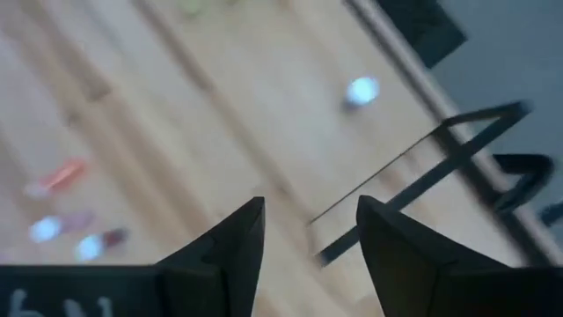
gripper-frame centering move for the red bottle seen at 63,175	left by 12.8 inches; down by 4.2 inches
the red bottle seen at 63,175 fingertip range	17.2 inches
